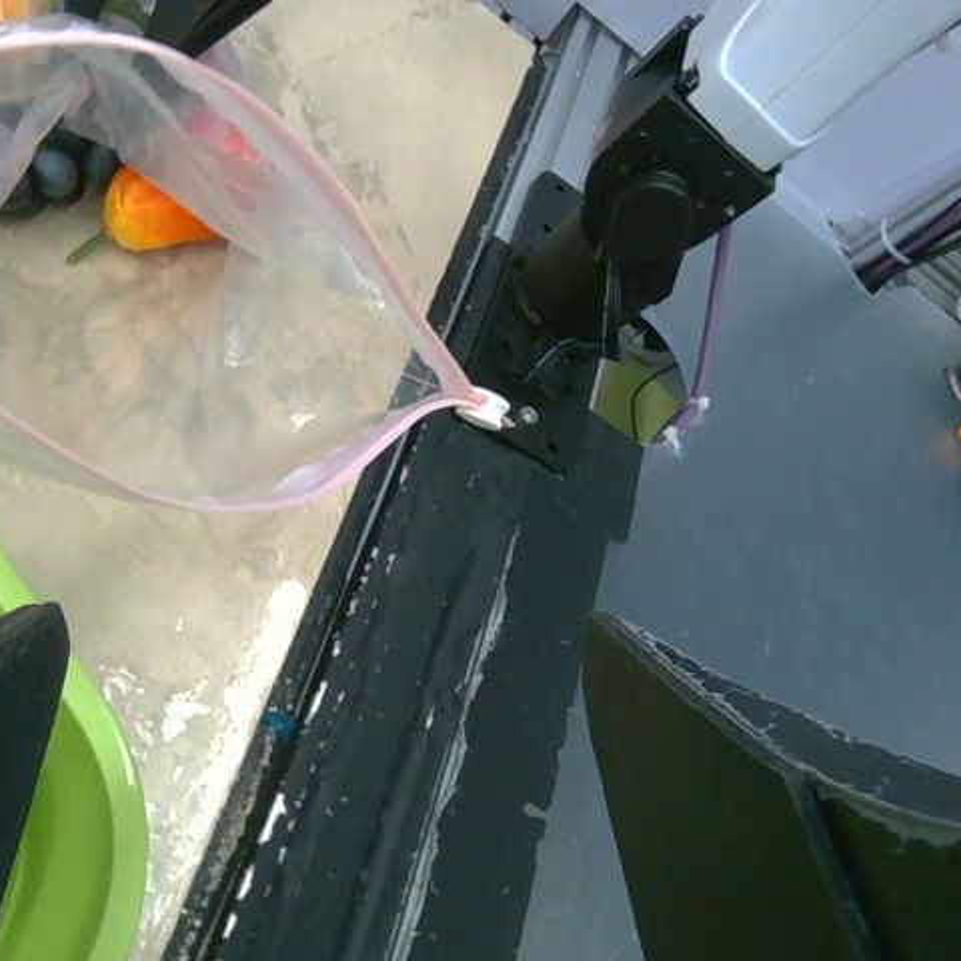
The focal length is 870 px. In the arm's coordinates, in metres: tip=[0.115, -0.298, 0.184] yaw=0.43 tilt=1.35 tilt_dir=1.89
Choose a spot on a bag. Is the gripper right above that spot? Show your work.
Bag: pixel (207, 381)
Spot straight below the gripper: (111, 776)
Gap right in the picture ≈ 0.018 m
Gap up in the picture ≈ 0.161 m
Picture right, in the arm's axes = (cos(yaw), sin(yaw)) = (cos(0.43), sin(0.43)) = (0.909, 0.417)
Picture up, in the arm's axes = (-sin(yaw), cos(yaw)) = (-0.417, 0.909)
Move = gap right · picture right + gap up · picture up = 0.018 · (0.909, 0.417) + 0.161 · (-0.417, 0.909) = (-0.051, 0.154) m
Target = tip + move = (0.115, -0.298) + (-0.051, 0.154) = (0.064, -0.144) m
Length of the move = √((-0.051)² + 0.154²) = 0.162 m
Lined up (within 0.02 m)? 0.162 ≥ 0.02, so no
